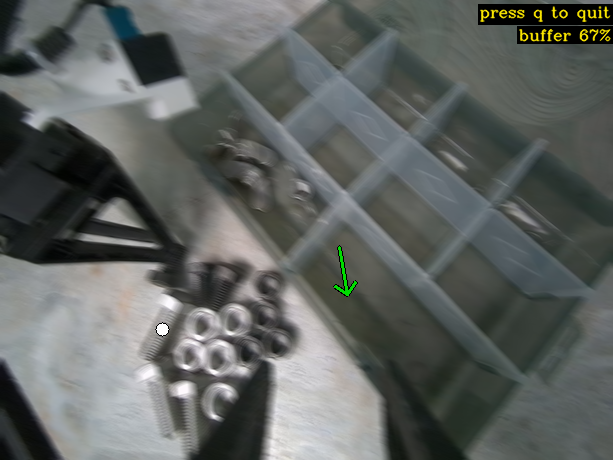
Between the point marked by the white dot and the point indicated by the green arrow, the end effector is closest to the point indicated by the green arrow.
